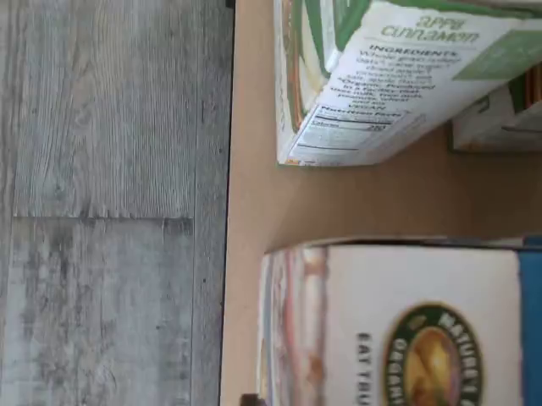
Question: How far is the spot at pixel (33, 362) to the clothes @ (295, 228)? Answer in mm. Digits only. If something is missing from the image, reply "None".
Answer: None

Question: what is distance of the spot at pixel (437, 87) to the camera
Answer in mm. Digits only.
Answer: 173

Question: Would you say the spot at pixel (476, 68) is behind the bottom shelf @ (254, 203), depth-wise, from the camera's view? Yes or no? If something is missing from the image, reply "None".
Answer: no

